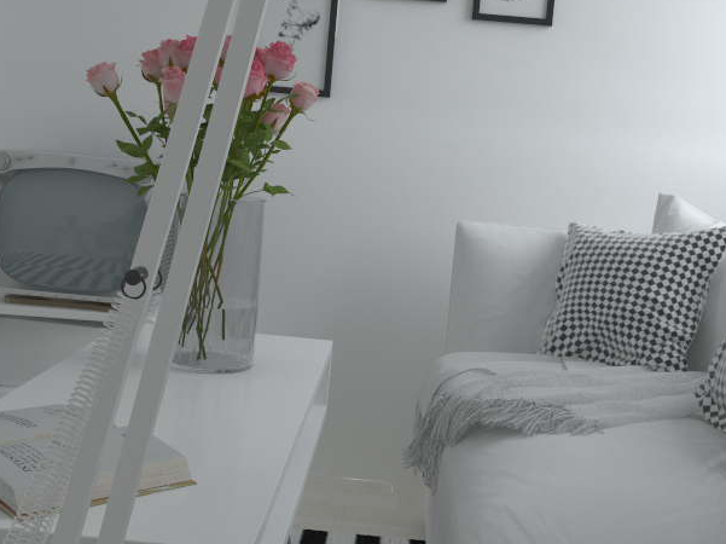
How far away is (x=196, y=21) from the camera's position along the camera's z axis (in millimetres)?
2916

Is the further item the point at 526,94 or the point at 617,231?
the point at 526,94

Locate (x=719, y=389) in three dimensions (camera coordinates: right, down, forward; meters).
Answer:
(0.69, 0.23, 2.06)

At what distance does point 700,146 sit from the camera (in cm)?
290

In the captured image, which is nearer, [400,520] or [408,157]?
[400,520]

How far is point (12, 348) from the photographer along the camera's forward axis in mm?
2665

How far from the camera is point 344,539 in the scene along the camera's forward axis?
8.46 ft

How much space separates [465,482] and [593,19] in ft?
5.08

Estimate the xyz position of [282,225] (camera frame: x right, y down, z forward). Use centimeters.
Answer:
(-22, -13, 297)

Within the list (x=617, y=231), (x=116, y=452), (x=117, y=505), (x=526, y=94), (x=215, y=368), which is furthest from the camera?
(x=526, y=94)

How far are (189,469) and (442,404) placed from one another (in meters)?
0.89

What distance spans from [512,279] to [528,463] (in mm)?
936

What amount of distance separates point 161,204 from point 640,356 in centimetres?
207

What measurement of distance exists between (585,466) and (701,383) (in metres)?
0.54

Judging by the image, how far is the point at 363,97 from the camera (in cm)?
292

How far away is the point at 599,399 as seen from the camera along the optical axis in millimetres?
2050

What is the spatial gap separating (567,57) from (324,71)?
0.66 metres

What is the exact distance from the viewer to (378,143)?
2.93 metres

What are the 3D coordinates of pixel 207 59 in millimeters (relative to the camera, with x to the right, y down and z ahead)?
(-59, -80, 402)

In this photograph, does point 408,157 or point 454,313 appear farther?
point 408,157

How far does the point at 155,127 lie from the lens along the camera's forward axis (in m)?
1.86

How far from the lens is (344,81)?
2918mm

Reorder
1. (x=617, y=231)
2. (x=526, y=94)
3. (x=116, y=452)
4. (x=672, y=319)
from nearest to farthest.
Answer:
(x=116, y=452)
(x=672, y=319)
(x=617, y=231)
(x=526, y=94)
